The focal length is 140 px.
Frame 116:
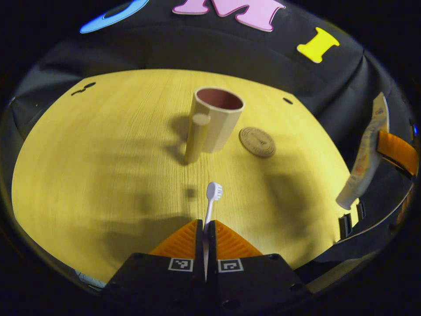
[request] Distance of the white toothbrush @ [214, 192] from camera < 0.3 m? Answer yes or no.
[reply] Yes.
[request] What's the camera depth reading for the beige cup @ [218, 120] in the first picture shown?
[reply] Approximately 0.175 m.
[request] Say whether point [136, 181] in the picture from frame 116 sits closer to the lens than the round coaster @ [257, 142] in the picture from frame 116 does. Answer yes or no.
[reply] Yes.
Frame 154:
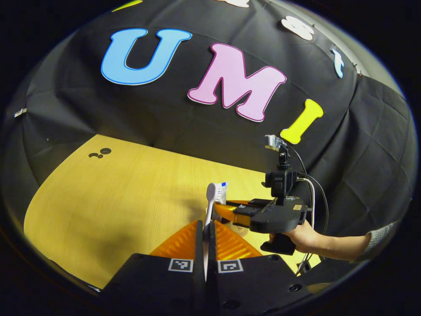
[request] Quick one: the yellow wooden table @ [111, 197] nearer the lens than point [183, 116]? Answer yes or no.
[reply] Yes.
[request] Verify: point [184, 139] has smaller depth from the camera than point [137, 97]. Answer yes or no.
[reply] No.
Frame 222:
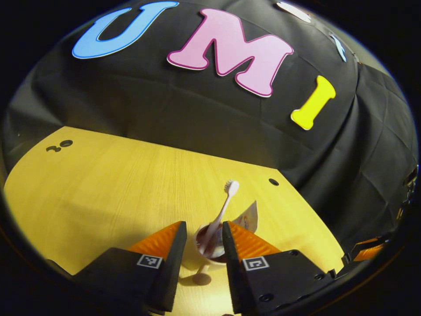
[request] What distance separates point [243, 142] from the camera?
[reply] Approximately 0.527 m.
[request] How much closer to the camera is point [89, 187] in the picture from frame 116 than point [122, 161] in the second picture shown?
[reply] 0.335 m.
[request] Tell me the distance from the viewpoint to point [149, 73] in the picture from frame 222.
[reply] Approximately 0.308 m.
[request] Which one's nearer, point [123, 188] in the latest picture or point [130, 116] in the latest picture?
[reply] Point [123, 188] in the latest picture.
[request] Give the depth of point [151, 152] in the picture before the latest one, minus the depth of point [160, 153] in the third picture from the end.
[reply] 0.403 m.
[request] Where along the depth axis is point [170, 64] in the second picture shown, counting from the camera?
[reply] Approximately 0.403 m.
